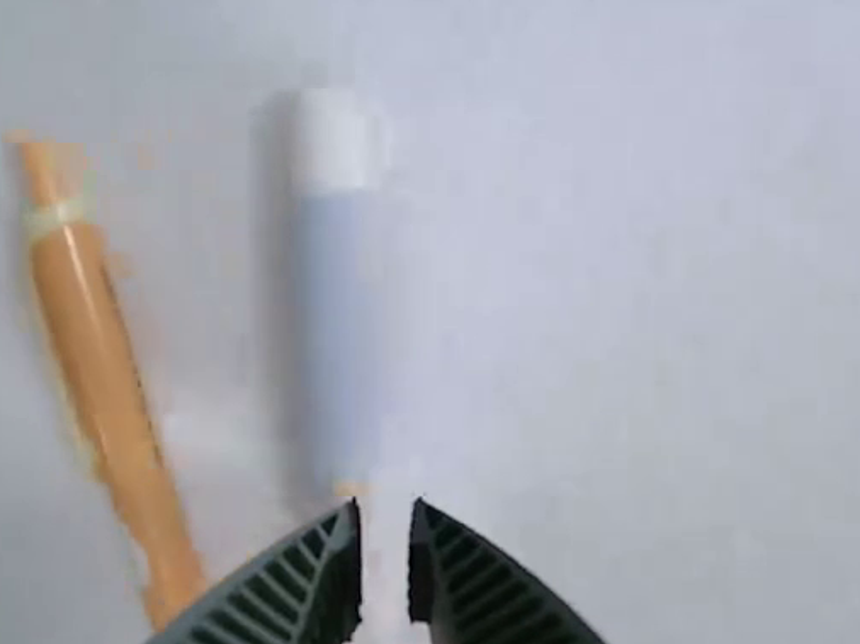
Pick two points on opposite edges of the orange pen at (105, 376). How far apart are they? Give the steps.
Physical span ≈ 1.5 cm
Endpoints: (62, 390), (138, 367)
Span in pixels = sqrt((138 - 62)^2 + (390 - 367)^2) = 79 px
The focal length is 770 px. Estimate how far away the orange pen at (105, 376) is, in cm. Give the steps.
Distance from the camera = focal length * physical span / span in pixels = 770 * 1.5 / 79 = 14.6 cm
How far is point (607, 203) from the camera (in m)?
0.14
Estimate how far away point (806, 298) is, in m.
0.14
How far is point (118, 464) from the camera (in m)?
0.15
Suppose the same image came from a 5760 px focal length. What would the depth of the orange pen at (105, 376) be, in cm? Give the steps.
Distance from the camera = focal length * physical span / span in pixels = 5760 * 1.5 / 79 = 109.4 cm
